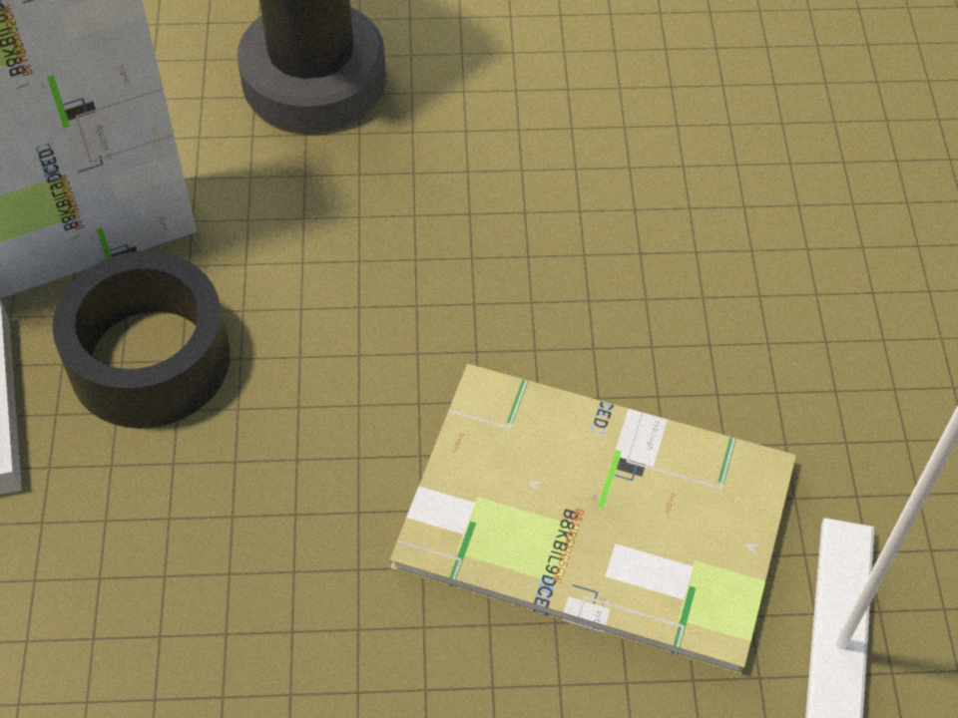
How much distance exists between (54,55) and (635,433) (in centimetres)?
41.1

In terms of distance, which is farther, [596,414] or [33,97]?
[596,414]

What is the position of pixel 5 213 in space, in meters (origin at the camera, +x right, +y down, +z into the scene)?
(-0.296, -0.091, 0.954)

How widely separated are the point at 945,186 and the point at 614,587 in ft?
1.317

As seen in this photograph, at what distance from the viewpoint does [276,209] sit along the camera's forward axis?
3.469 feet

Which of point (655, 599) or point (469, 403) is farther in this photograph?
point (469, 403)

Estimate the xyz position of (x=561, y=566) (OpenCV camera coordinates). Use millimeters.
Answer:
(48, 122, 897)

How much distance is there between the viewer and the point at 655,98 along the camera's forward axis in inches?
44.02

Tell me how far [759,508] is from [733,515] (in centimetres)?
1.7

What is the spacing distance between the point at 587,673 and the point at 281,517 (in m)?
0.207

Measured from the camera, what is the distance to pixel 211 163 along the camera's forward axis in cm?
108.0

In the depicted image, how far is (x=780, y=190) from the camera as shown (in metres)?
1.071

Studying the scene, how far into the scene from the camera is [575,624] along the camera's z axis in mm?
890

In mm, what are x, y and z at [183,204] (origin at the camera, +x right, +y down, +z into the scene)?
(-197, -103, 1018)

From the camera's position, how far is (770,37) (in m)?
1.153

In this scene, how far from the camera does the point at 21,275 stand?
100.4 cm

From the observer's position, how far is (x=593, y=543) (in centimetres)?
90.5

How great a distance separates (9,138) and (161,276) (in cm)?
12.9

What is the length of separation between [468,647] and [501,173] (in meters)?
0.358

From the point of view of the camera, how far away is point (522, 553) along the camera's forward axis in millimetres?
901

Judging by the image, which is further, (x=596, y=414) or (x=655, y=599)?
(x=596, y=414)
